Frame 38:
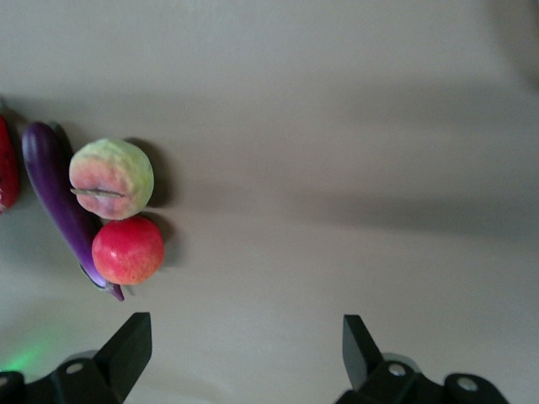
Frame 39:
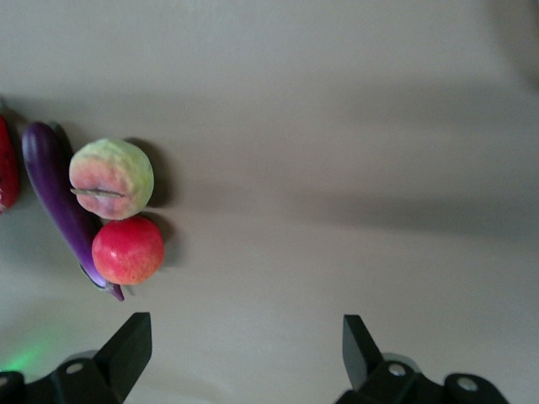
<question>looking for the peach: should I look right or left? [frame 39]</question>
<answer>left</answer>
